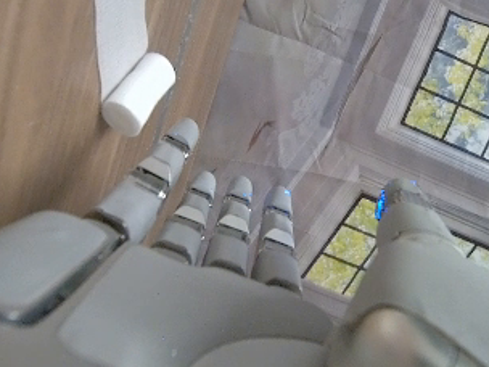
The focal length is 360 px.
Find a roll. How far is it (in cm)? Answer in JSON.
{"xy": [137, 90], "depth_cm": 20.4}
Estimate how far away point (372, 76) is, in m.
0.552
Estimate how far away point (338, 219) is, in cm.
58.6
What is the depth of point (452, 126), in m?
0.558
